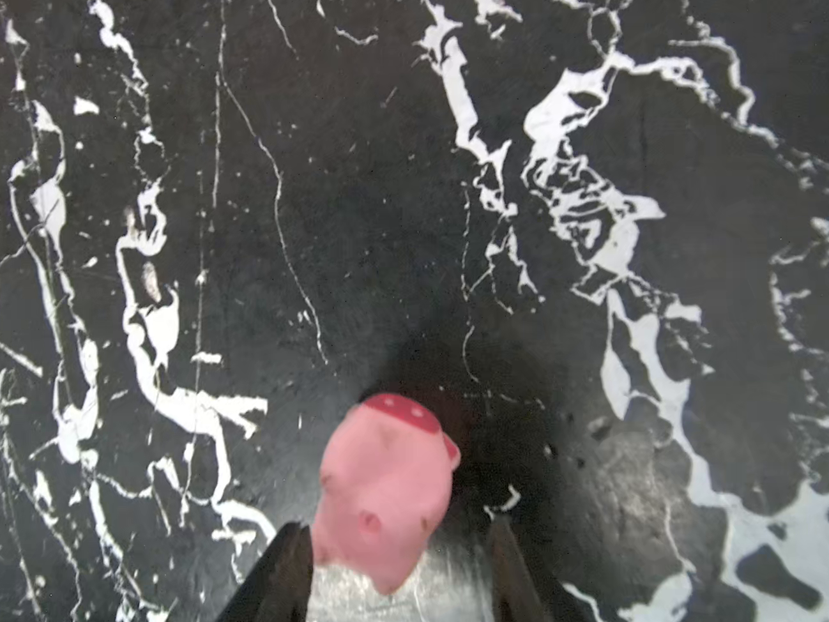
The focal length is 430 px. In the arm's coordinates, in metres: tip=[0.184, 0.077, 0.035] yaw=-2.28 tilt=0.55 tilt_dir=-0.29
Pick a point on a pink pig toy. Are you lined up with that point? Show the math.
Pink pig toy: at (382, 493)
Going straight down, the gripper lands at: (404, 543)
Offset right in the picture ≈ -0.005 m
Offset up in the picture ≈ 0.010 m
Picture right, in the arm's axes = (cos(yaw), sin(yaw)) = (cos(-2.28), sin(-2.28)) = (-0.651, -0.759)
Picture up, in the arm's axes = (-sin(yaw), cos(yaw)) = (0.759, -0.651)
Move = offset right × picture right + offset up × picture up = -0.005 × (-0.651, -0.759) + 0.010 × (0.759, -0.651) = (0.011, -0.003) m
New position = tip + move = (0.184, 0.077) + (0.011, -0.003) = (0.195, 0.074) m
Distance to move = √(0.011² + (-0.003)²) = 0.011 m
Lined up (within 0.02 m)? 0.011 < 0.02, so yes
